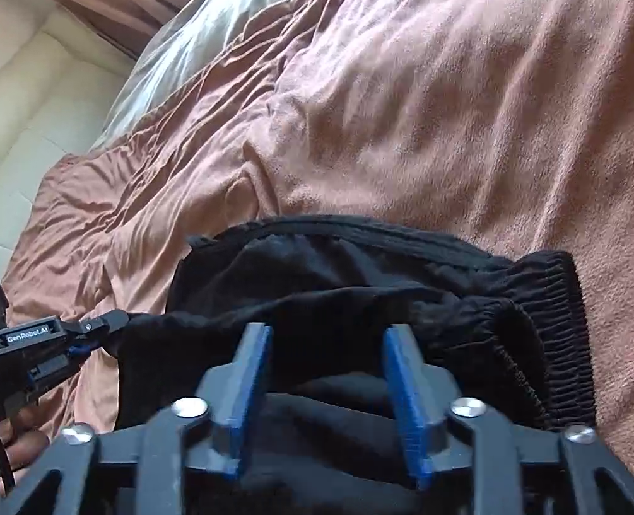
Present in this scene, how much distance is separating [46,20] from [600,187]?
5.655 ft

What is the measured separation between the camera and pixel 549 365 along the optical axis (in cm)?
11.7

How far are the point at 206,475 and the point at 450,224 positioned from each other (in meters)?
0.15

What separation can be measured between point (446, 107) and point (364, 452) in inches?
6.61

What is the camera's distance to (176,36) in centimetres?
76.7

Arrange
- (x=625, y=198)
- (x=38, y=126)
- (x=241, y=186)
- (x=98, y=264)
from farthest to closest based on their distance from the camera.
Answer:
(x=38, y=126) → (x=98, y=264) → (x=241, y=186) → (x=625, y=198)

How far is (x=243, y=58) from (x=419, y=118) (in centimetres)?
38.5

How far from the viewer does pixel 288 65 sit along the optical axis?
0.37 meters

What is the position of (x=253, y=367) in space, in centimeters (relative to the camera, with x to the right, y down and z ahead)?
(-1.7, 2.9, 10.0)

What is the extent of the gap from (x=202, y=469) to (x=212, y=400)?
0.02 meters

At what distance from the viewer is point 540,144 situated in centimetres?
15.0

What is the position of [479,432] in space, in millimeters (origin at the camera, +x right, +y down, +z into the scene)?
(33, 36, 72)

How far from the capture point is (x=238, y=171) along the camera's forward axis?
318mm

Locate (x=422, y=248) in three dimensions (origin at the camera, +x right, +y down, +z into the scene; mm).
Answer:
(46, -4, 170)

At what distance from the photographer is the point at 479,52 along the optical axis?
18.0 cm

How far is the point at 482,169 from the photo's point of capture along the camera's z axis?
17.1 cm

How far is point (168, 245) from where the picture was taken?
380 mm

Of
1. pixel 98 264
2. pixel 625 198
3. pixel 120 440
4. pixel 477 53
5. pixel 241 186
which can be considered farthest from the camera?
pixel 98 264

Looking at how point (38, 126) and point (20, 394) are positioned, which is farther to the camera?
point (38, 126)

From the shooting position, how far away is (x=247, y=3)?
52.8 cm

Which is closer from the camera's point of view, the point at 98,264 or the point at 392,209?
the point at 392,209

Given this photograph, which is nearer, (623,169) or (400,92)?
(623,169)

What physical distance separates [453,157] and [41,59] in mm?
1473
